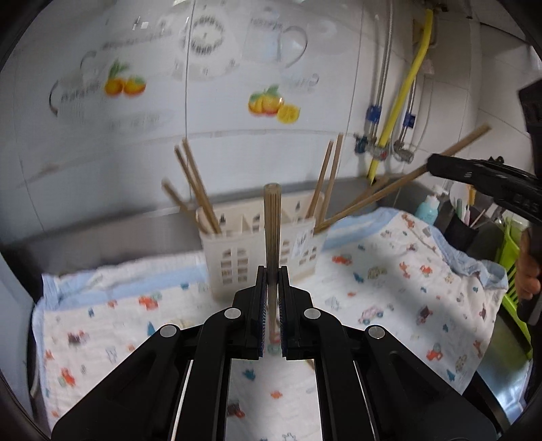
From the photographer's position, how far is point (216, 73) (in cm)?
24.6

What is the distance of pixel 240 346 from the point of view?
6.6 centimetres

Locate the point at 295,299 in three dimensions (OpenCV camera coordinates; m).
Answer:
(0.011, 0.037, 0.093)

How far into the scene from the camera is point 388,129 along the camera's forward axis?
435mm

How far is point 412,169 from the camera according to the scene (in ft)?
1.883

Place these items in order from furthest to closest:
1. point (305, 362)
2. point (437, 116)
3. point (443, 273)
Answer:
point (437, 116) → point (443, 273) → point (305, 362)

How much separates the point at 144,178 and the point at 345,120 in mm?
408

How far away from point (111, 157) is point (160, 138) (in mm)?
86

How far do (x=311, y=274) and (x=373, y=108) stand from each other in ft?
1.246

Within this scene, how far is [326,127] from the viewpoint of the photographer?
0.388m

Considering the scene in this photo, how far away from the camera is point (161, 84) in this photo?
0.718 feet

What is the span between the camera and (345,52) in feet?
0.975

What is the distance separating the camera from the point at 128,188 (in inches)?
10.97

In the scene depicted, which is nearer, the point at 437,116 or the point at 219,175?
the point at 219,175

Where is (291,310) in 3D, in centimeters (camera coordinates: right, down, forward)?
(0.8, 3.8, 8.2)

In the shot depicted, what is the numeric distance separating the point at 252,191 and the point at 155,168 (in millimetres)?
186

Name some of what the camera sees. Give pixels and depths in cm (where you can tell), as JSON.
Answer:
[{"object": "green rack", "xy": [512, 257]}, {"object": "yellow hose", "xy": [406, 92], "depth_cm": 34.0}, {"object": "teal bottle", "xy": [426, 209], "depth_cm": 48.2}, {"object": "patterned cloth", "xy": [389, 288], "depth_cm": 35.4}, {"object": "cream utensil holder", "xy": [261, 251]}, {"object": "upright wooden chopstick", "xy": [272, 231]}]

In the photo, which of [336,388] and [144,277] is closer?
[336,388]
